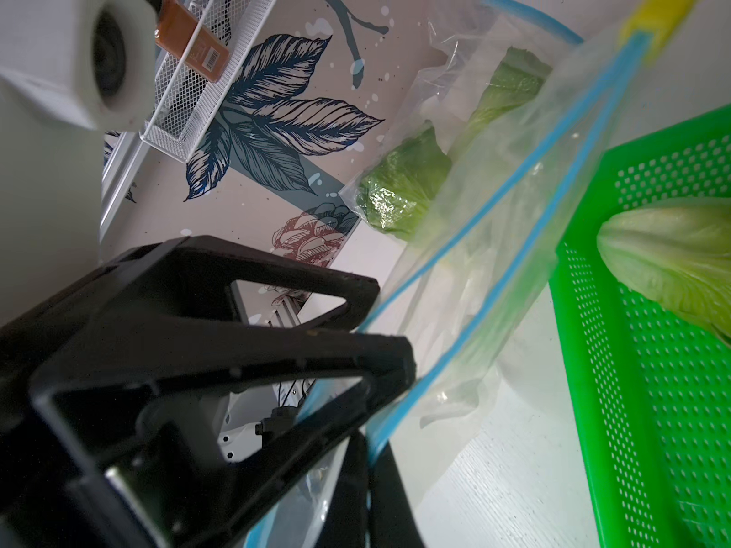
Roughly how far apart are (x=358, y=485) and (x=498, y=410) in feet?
1.160

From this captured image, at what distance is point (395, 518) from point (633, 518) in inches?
11.10

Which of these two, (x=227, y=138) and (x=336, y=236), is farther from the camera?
(x=336, y=236)

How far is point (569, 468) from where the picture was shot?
31.4cm

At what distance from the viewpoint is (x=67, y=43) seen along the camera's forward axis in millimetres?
62

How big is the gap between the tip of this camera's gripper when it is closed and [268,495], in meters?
0.030

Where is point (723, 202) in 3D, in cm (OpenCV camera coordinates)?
(27.1, -5.1, 23.2)

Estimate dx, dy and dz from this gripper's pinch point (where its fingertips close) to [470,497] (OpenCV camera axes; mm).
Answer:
(123, 196, 269)

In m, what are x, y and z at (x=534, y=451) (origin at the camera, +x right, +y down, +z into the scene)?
(0.184, 0.180, 0.336)

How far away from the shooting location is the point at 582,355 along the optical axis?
10.04 inches

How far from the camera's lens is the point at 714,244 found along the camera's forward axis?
0.718ft

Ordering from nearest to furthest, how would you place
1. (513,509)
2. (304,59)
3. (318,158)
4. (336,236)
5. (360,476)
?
(360,476) → (513,509) → (304,59) → (318,158) → (336,236)

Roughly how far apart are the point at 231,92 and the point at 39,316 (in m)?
0.482

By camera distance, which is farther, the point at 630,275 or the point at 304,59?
the point at 304,59

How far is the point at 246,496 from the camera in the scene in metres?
0.084

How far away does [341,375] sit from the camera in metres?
0.085

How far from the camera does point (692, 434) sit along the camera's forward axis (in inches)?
10.47

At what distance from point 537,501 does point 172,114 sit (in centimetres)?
59.5

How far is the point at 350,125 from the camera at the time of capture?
0.575 metres

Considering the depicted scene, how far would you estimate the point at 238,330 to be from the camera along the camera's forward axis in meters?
0.078

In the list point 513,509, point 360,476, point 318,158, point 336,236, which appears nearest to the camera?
point 360,476

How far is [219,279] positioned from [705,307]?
12.81 inches

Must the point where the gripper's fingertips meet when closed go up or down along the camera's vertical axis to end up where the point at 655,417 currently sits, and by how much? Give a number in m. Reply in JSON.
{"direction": "down", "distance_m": 0.073}

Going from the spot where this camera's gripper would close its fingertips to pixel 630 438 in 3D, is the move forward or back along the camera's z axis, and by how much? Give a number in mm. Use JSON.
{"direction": "forward", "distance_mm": 179}

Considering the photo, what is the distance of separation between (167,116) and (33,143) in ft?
1.308

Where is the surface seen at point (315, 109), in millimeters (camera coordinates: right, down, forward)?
(-87, -267, 530)

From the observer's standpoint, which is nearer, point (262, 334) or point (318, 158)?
point (262, 334)
